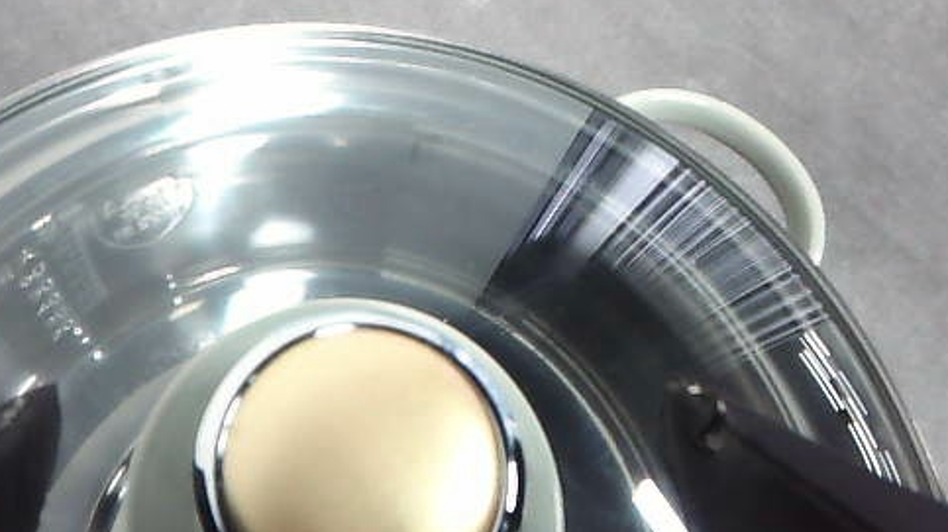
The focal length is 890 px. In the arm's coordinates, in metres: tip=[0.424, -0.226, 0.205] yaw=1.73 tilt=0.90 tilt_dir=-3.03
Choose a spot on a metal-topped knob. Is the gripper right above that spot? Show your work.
Metal-topped knob: at (362, 474)
Going straight down, the gripper lands at: (363, 408)
Offset right in the image ≈ 0.000 m
Offset up in the image ≈ -0.011 m
Image right, in the arm's axes = (cos(yaw), sin(yaw)) = (cos(1.73), sin(1.73)) = (-0.159, 0.987)
Image up, in the arm's axes = (-sin(yaw), cos(yaw)) = (-0.987, -0.159)
Move = offset right × image right + offset up × image up = 0.000 × (-0.159, 0.987) + (-0.011) × (-0.987, -0.159) = (0.011, 0.002) m
Goal = tip + move = (0.424, -0.226) + (0.011, 0.002) = (0.435, -0.224) m
Length of the move = √(0.011² + 0.002²) = 0.011 m
Lined up (within 0.02 m)? 0.011 < 0.02, so yes
